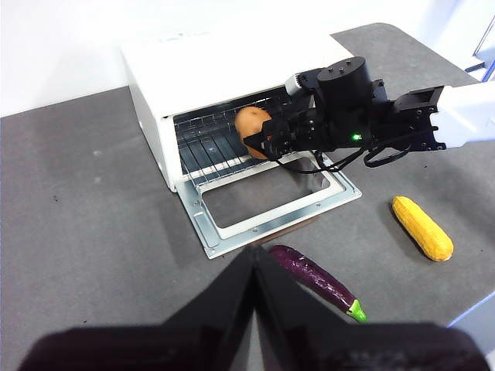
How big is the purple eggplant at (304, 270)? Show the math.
True span ≈ 16.3 cm
Edge pixels: (271, 247), (363, 311)
Span in pixels = √((363 − 271)² + (311 − 247)²) = 112 px
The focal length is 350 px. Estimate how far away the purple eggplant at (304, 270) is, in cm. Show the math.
Depth = focal length × true span ÷ span in pixels = 350 × 16.3 ÷ 112 = 50.9 cm
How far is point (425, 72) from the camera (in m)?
0.935
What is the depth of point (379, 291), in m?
0.551
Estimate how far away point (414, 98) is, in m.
0.423
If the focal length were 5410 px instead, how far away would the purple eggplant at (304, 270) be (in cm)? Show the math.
Depth = focal length × true span ÷ span in pixels = 5410 × 16.3 ÷ 112 = 787.3 cm
